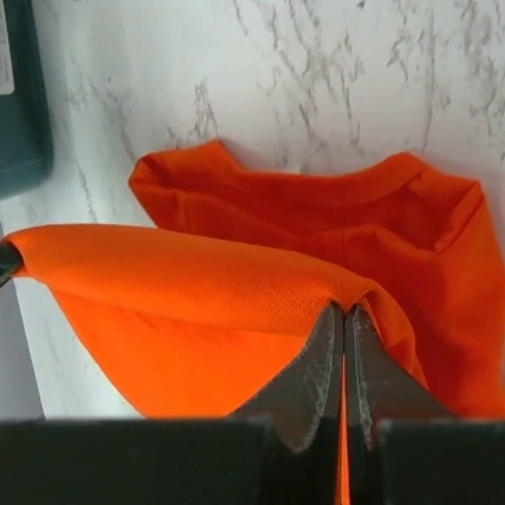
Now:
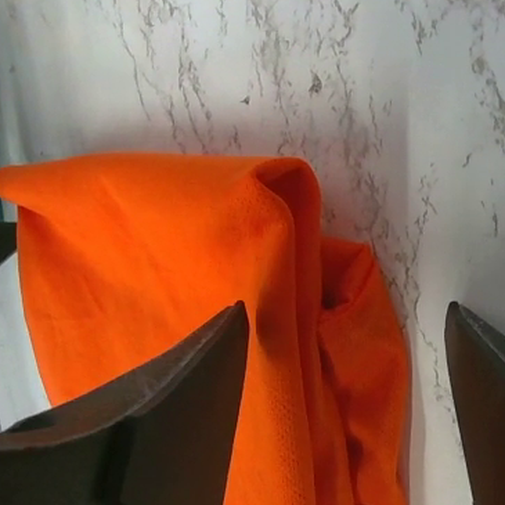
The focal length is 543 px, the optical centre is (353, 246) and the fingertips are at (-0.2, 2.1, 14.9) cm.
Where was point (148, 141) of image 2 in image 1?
[245, 54]
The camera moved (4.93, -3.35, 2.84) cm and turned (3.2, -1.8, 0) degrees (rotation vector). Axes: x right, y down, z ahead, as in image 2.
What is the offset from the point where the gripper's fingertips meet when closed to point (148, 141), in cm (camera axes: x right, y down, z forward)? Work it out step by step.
In image 1: (245, 54)
Lens distortion: small
Corrected for the turn = (245, 54) rotated by (-3.2, 1.8, 0) degrees = (264, 88)
Parallax in x = 264 - 148 = 116 px
Pixels from centre = 264 - 353 = -89 px
Depth = (focal length * move right - pixels from centre * move ahead) / parallax = (543 * 4.93 - (-89) * 2.84) / 116 = (2676.99 - (-252.76)) / 116 = 2929.75 / 116 = 25.3 cm
Right of the camera = (x - centre x) * depth / focal length = (148 - 353) * 25.3 / 543 = -9.6 cm
Down from the camera = (y - centre y) * depth / focal length = (141 - 246) * 25.3 / 543 = -4.9 cm
Offset = (right, down, depth) - fingertips = (-9.6, -4.9, 25.3) - (-0.2, 2.1, 14.9) = (-9.4, -7.0, 10.4) cm
Between the fingers? no
